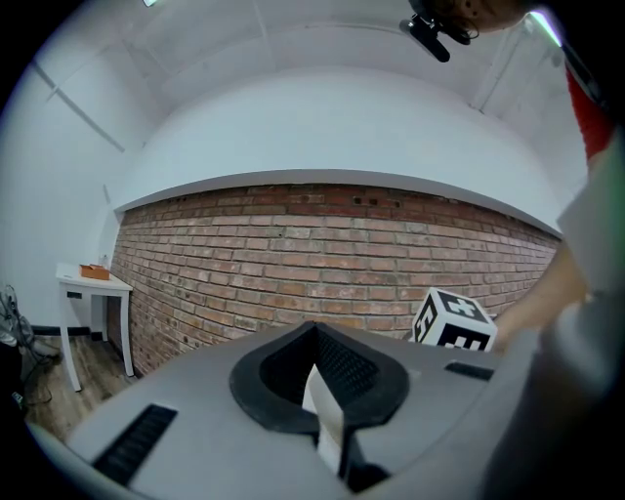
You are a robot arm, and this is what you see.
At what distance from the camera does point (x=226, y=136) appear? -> 70 centimeters.
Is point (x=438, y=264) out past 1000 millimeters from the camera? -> Nope.
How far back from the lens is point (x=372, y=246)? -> 60 centimeters.
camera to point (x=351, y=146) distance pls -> 57 centimeters.
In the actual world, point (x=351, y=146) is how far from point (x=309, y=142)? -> 20 centimeters.
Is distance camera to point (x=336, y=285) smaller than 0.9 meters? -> Yep.
